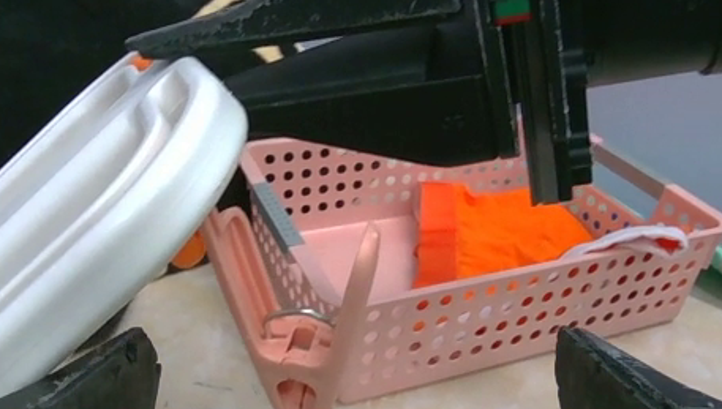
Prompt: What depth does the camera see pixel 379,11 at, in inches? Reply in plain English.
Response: The distance between the lens and pixel 379,11 is 5.7 inches.

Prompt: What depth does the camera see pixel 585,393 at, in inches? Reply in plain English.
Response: The distance between the lens and pixel 585,393 is 5.0 inches.

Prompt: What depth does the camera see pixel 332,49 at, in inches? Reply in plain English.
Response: The distance between the lens and pixel 332,49 is 6.3 inches.

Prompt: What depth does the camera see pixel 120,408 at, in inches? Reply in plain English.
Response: The distance between the lens and pixel 120,408 is 4.8 inches.

